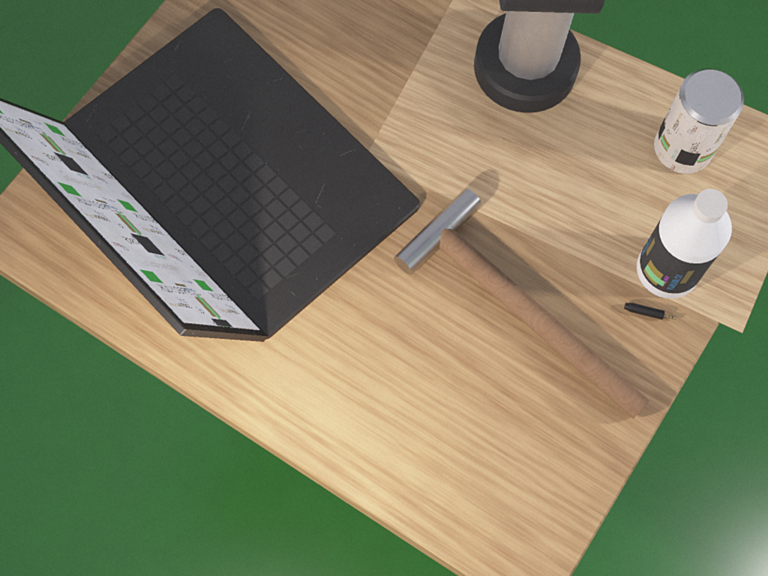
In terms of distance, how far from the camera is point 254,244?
1337 mm

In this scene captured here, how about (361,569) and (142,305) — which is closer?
(142,305)

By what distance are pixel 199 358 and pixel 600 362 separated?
41.2 centimetres

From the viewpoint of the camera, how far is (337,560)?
209.3 centimetres

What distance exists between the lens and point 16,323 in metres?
2.219

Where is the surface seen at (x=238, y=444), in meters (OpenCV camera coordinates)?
(-0.247, 0.267, 2.156)

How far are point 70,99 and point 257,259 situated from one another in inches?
46.76

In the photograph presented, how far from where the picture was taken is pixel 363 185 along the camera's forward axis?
53.81 inches

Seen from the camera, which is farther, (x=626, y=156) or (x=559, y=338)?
(x=626, y=156)

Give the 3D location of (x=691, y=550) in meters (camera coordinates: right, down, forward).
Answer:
(0.515, 0.439, 2.120)

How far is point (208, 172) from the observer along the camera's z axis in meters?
1.365

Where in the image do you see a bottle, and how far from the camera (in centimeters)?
(685, 244), 123.2 centimeters

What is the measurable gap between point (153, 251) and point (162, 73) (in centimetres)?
27.1

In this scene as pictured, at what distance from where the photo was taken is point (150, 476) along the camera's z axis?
213.2 cm

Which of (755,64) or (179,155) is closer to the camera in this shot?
(179,155)

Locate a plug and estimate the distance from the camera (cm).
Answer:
[647, 311], 132.9 cm

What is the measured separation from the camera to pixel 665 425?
2.195 meters

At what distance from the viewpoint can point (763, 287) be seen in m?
2.293

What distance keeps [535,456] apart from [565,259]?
219 millimetres
